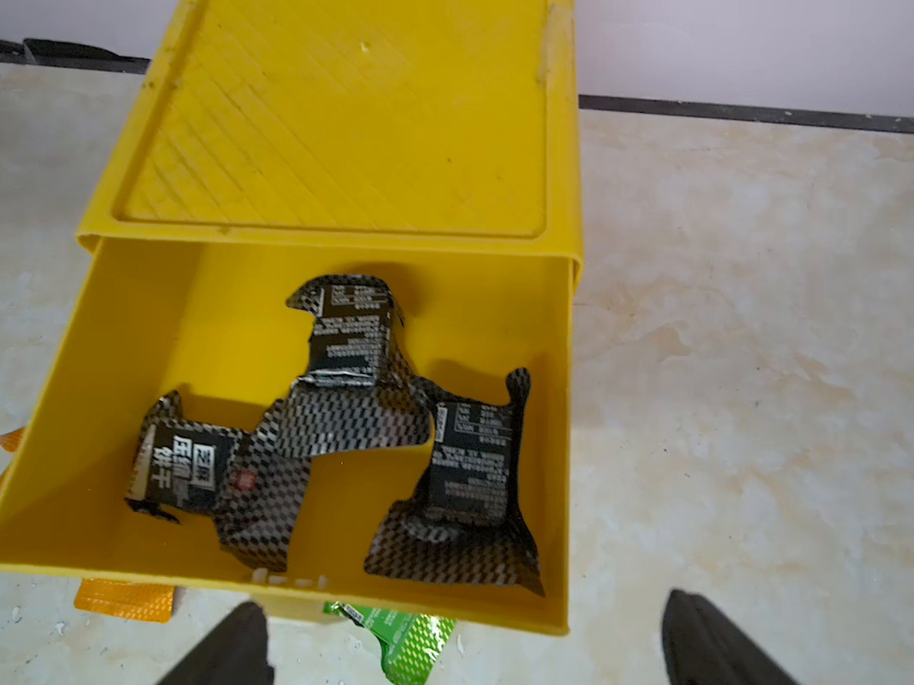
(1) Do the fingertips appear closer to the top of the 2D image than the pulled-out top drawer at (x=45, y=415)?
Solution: no
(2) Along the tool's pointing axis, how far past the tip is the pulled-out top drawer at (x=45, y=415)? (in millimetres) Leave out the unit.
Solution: 79
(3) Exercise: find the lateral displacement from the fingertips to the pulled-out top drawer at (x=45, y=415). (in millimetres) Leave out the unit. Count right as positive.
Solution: -150
